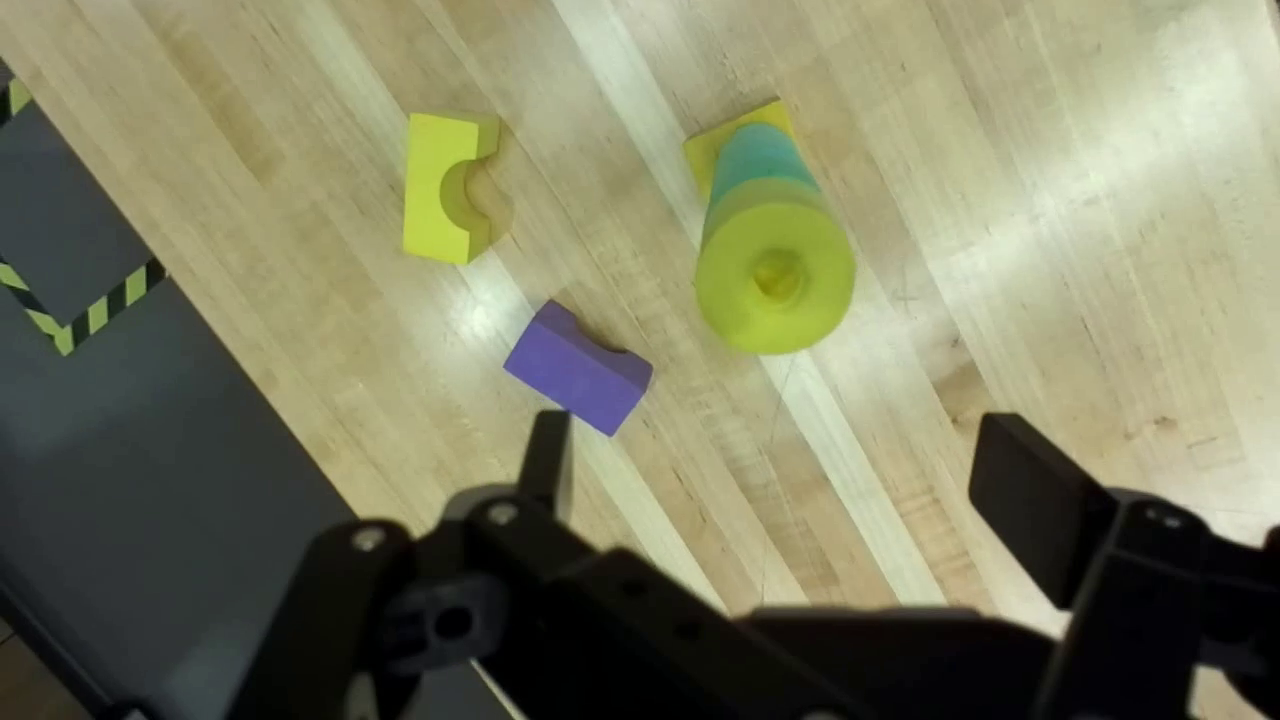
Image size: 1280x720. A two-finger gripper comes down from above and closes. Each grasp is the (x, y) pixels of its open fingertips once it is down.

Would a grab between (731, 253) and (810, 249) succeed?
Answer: No

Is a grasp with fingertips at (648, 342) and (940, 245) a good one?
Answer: Yes

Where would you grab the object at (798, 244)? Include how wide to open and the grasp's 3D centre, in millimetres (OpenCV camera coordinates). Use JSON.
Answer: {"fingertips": [[664, 257], [883, 244]], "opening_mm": 59, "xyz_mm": [35, -30, 201]}

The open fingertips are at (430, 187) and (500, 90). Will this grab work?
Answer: No

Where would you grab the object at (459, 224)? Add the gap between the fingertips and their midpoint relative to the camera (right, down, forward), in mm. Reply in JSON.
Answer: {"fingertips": [[438, 101], [492, 259]], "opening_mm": 90, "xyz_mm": [-99, -100, 413]}

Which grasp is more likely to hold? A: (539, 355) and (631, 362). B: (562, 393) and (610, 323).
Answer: B

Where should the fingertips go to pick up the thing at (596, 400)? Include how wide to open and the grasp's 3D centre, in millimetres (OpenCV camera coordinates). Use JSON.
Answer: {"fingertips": [[527, 311], [635, 413]], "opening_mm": 90, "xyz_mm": [-36, 2, 442]}

